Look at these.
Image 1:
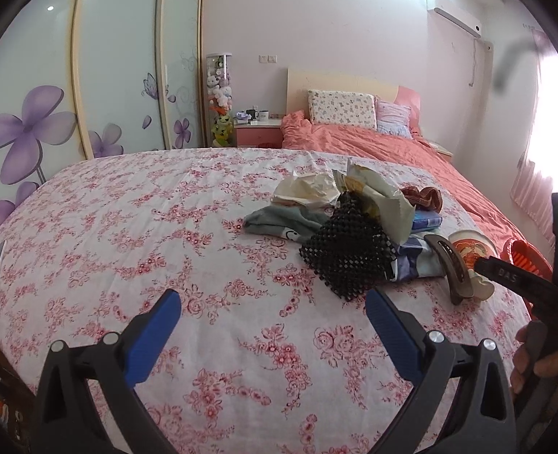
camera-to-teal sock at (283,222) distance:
26.0 cm
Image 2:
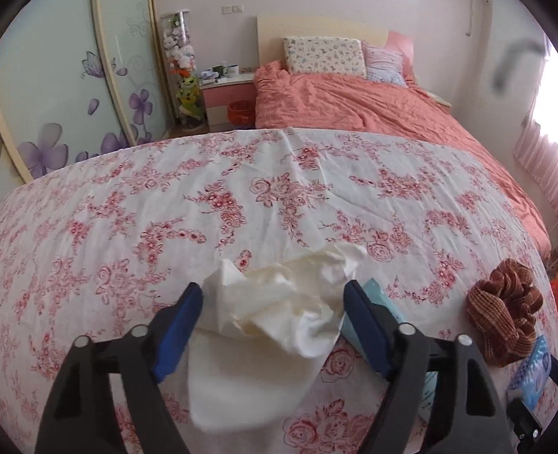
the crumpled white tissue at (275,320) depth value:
8.8 cm
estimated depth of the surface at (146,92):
128.6 cm
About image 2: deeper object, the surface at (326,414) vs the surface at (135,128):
the surface at (135,128)
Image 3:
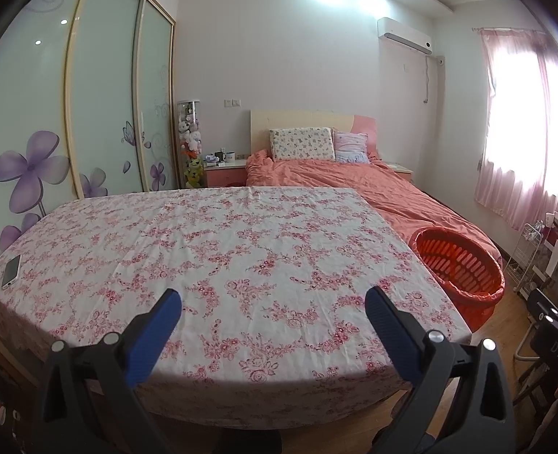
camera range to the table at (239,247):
39.5 cm
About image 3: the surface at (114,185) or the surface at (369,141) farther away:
the surface at (369,141)
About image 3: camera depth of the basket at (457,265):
47.7 cm
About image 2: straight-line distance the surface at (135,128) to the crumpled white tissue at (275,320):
166.6 cm
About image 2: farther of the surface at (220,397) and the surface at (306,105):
the surface at (306,105)
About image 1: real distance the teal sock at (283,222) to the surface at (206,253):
9.4 cm
